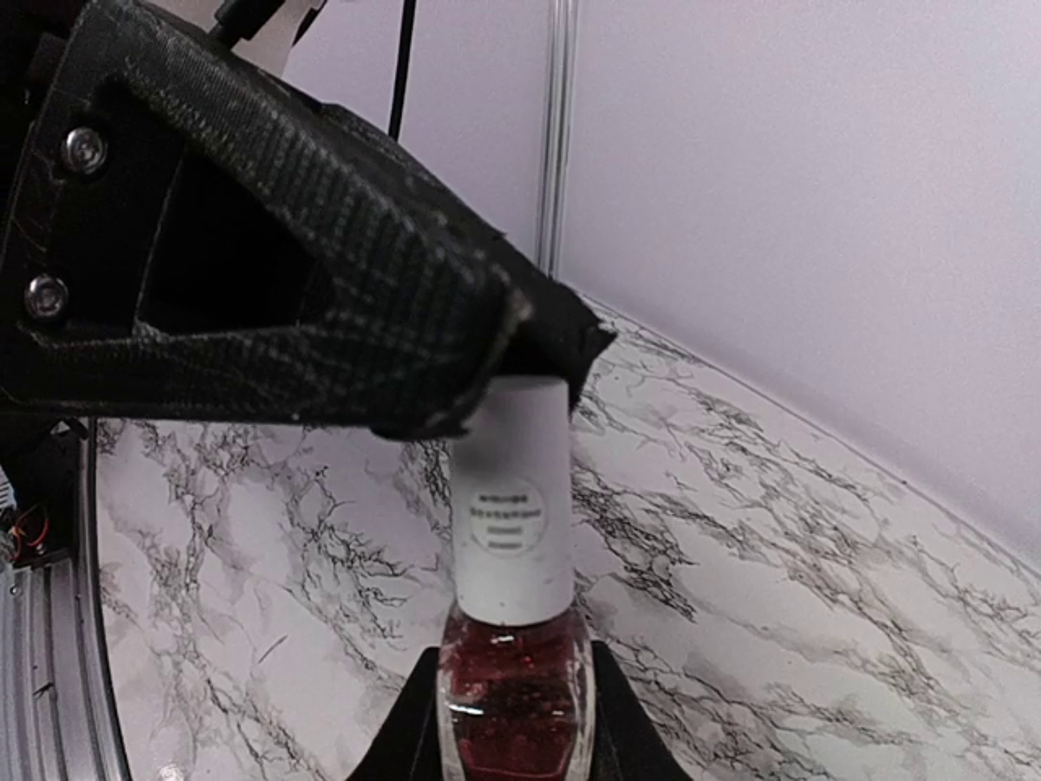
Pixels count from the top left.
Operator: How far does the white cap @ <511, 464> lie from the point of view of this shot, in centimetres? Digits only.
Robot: 6.4
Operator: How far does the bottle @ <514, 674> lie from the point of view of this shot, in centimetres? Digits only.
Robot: 6.4
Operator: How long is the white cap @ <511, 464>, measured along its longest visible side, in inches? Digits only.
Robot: 1.2
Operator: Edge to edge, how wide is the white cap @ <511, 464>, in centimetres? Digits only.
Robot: 1.4
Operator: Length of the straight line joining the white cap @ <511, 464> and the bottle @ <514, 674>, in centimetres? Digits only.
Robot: 2.7
